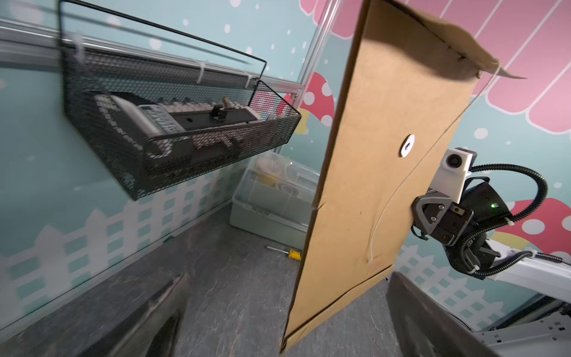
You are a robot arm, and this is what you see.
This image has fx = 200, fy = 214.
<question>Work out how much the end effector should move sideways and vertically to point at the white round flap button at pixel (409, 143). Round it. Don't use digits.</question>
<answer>right by thirteen centimetres, up by two centimetres</answer>
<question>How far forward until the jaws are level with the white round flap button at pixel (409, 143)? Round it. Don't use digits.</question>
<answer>fourteen centimetres</answer>
